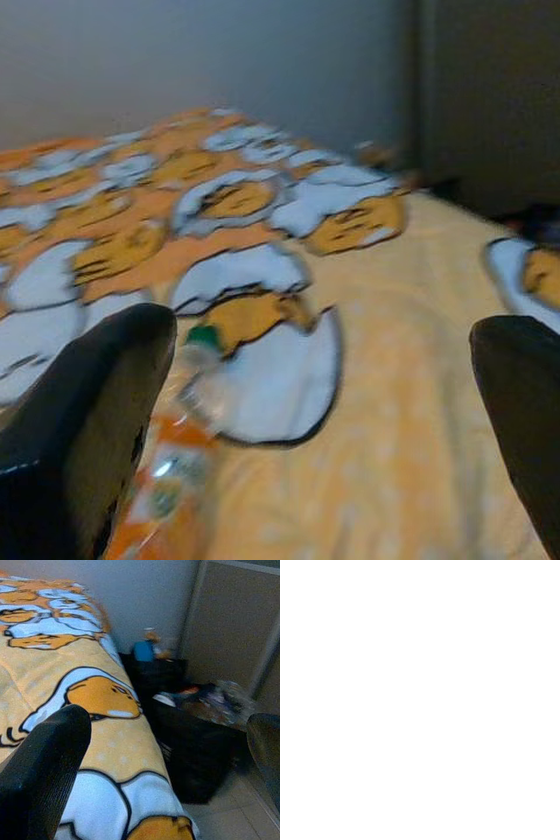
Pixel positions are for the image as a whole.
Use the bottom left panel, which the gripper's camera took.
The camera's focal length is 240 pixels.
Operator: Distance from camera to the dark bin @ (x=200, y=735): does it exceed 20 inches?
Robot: Yes.
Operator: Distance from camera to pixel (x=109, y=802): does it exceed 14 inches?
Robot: No.
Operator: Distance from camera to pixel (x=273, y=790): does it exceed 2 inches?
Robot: Yes.
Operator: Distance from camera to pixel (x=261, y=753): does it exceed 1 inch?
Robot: Yes.
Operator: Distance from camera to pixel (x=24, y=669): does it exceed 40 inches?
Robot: No.
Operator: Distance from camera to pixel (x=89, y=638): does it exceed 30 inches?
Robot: No.
